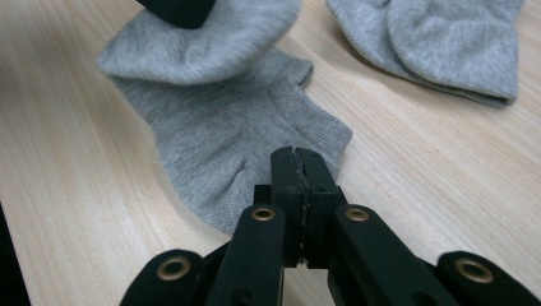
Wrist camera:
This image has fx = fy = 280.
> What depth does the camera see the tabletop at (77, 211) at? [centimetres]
11.7 centimeters
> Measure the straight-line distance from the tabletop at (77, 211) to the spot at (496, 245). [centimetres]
16.6 centimeters
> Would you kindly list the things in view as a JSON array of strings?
["grey socks", "light wood-grain tabletop", "black gripper with brass-coloured fittings"]
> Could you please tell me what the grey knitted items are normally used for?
They are socks, which are normally worn on the feet to keep them warm and comfortable.
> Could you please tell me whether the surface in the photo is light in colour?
Yes, the surface is light in colour.
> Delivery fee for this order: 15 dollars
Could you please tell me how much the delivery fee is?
The delivery fee is 15 dollars.
